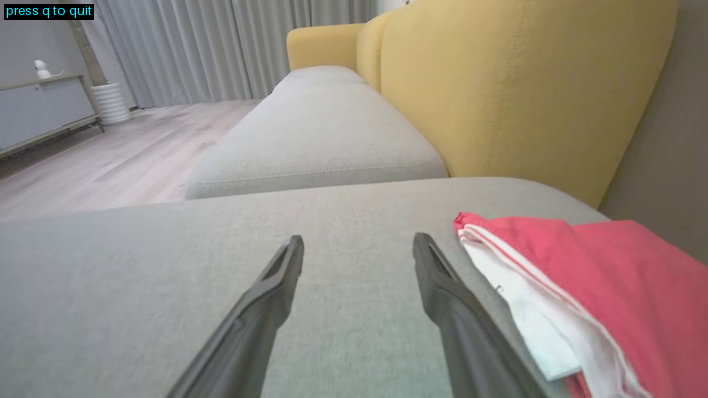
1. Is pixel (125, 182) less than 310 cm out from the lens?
Yes.
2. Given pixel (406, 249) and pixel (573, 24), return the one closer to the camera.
Pixel (406, 249).
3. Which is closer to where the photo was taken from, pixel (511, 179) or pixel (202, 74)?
Pixel (511, 179).
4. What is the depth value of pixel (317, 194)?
37.1 cm.
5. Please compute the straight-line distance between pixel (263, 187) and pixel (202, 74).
349.6 cm.
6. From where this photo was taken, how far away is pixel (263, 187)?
52.9 cm.
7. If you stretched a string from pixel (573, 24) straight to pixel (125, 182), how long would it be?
181.0 cm.
